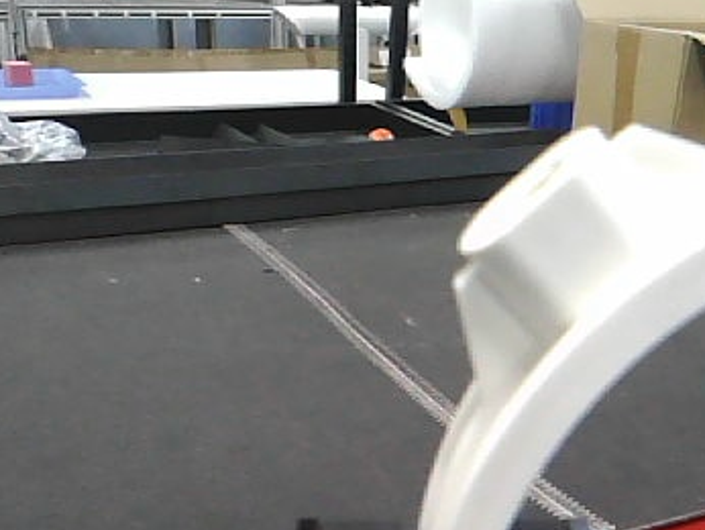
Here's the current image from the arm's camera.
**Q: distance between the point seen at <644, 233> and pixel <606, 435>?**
77.1 cm

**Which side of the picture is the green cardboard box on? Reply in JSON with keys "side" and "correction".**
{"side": "right", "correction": "The cardboard box is brown, not green."}

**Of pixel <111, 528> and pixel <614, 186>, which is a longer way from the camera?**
Pixel <111, 528>

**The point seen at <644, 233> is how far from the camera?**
8.9 cm

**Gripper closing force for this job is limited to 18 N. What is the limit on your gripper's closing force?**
18 N

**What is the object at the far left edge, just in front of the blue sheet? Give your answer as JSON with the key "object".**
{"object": "crumpled clear plastic"}

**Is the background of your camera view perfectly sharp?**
No, the background looks somewhat soft and grainy.

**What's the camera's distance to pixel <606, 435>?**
82.4 cm

